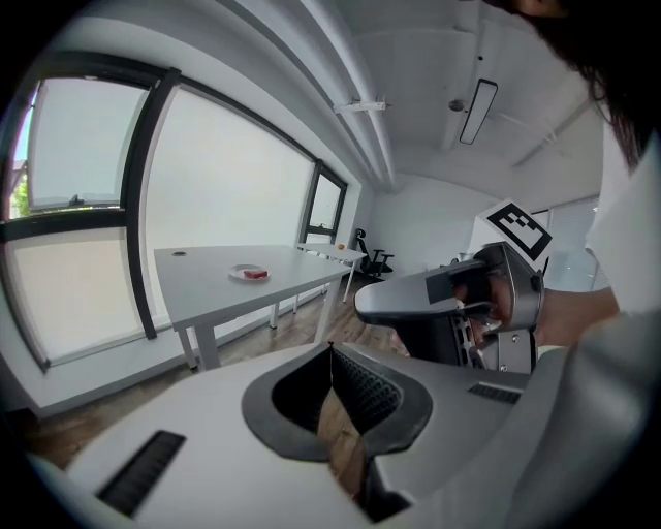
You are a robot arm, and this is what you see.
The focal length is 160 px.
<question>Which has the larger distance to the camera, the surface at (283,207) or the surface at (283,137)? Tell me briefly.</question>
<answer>The surface at (283,207).</answer>
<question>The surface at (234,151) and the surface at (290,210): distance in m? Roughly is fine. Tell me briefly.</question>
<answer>Roughly 0.77 metres in a straight line.</answer>
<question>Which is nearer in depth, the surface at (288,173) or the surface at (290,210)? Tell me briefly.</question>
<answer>The surface at (288,173), I think.</answer>
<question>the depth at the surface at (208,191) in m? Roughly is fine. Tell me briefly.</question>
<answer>I'd estimate 0.84 metres.</answer>
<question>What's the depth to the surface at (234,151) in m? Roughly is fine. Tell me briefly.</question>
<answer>It's about 0.83 metres away.</answer>
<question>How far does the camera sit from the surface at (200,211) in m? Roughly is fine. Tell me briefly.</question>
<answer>The surface at (200,211) sits about 0.86 metres away.</answer>
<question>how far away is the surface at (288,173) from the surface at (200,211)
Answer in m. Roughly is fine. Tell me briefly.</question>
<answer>Looks like 0.81 metres.</answer>
